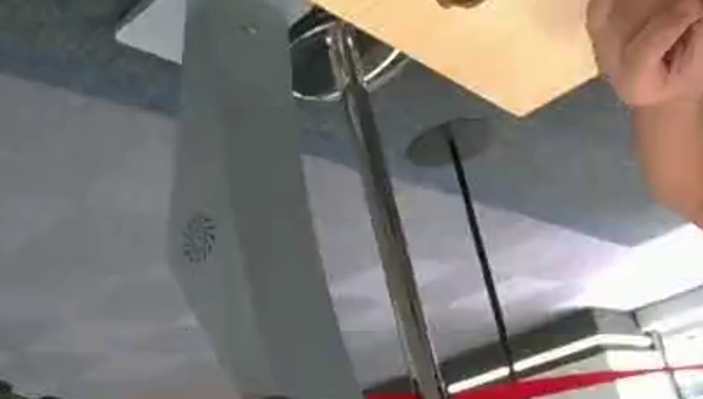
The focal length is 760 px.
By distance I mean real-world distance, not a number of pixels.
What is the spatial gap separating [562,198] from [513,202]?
0.244 meters

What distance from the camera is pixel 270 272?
1330 millimetres

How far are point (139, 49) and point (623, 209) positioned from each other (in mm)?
2432

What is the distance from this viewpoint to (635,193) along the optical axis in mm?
3258

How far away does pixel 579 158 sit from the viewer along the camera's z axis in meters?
2.818

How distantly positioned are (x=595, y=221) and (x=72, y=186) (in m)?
2.333

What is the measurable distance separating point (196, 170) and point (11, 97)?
585 millimetres

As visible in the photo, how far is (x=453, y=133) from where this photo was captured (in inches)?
95.35

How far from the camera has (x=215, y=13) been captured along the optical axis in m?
1.518

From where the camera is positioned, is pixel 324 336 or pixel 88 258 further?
pixel 88 258

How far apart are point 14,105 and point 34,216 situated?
1.797ft

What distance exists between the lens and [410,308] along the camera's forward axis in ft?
5.335

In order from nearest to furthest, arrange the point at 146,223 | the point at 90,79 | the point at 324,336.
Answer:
the point at 324,336, the point at 90,79, the point at 146,223

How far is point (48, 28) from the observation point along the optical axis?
1551mm

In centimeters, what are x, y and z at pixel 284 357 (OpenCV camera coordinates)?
(-11.4, 27.0, 126.9)

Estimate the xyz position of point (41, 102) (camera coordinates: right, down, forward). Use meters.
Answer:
(-0.699, -0.215, 1.748)

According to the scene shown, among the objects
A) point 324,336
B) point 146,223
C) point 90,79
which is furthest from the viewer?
point 146,223

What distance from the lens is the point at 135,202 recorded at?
224.5 centimetres

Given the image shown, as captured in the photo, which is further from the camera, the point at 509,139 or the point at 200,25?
the point at 509,139

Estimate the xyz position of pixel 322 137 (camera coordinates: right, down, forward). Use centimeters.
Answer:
(-8.2, -17.4, 222.1)

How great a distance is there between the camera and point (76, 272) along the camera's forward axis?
259.0 cm

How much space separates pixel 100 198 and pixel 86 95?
49.7 centimetres
